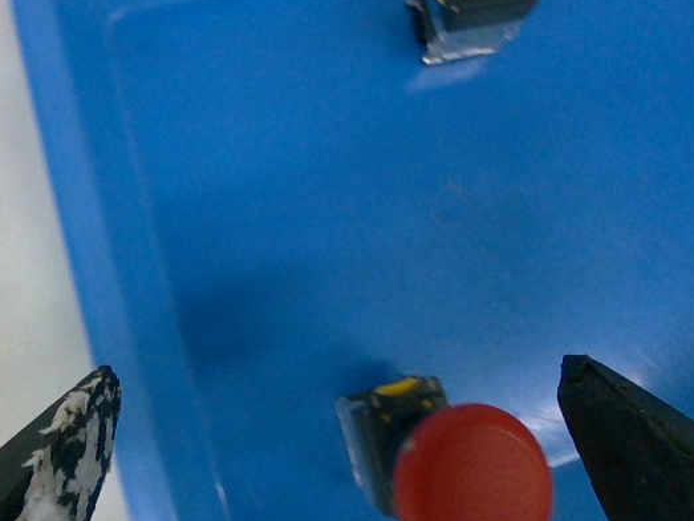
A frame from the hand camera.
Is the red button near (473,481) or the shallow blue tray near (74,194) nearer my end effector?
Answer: the red button
